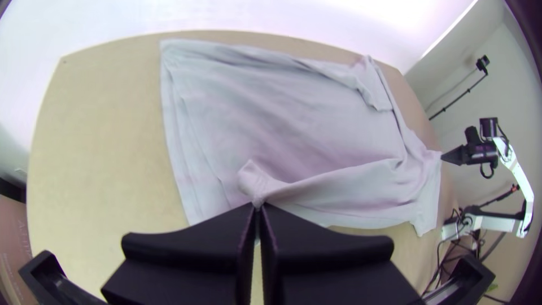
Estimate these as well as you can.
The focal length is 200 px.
Pixel column 224, row 138 is at a depth of 26 centimetres.
The actual distance between pixel column 262, row 123 and pixel column 141, row 112 is close to 18 centimetres.
Along the camera's viewing axis, pixel column 226, row 50 is 32 centimetres out.
The 3D distance between pixel column 226, row 50 and pixel column 260, row 16 comes to 16 centimetres.
